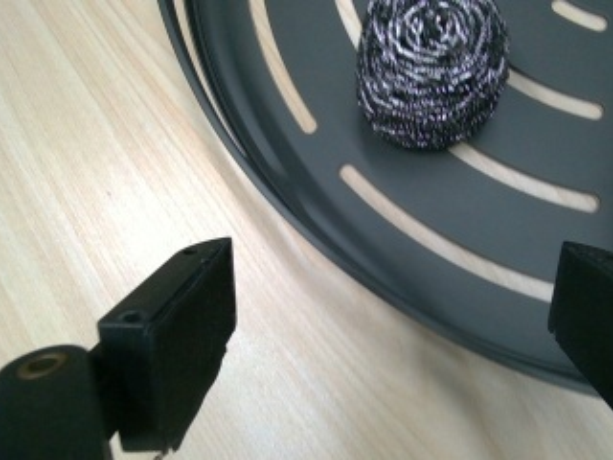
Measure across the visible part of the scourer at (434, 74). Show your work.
True span: about 5.4 cm
Edges: (357, 74), (506, 74)
Span in the image = 506 - 357 = 149 px
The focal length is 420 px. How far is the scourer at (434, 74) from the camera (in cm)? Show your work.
Distance from the camera = focal length * true span / span in the image = 420 * 5.4 / 149 = 15.2 cm
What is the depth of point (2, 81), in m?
0.206
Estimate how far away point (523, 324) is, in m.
0.165
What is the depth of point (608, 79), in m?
0.175
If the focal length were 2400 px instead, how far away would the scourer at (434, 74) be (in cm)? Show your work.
Distance from the camera = focal length * true span / span in the image = 2400 * 5.4 / 149 = 87.0 cm
